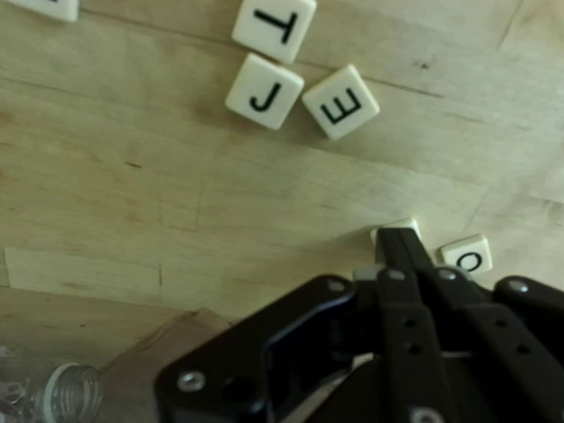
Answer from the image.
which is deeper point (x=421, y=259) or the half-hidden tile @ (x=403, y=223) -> The half-hidden tile @ (x=403, y=223)
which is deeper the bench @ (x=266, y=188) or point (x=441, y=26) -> The bench @ (x=266, y=188)
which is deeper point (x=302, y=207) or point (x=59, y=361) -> Point (x=59, y=361)
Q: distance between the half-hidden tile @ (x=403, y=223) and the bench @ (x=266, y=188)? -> Around 56 mm
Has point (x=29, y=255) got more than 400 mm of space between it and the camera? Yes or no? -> No
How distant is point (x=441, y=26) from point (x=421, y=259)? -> Around 71 mm
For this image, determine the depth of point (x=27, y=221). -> Around 168 mm
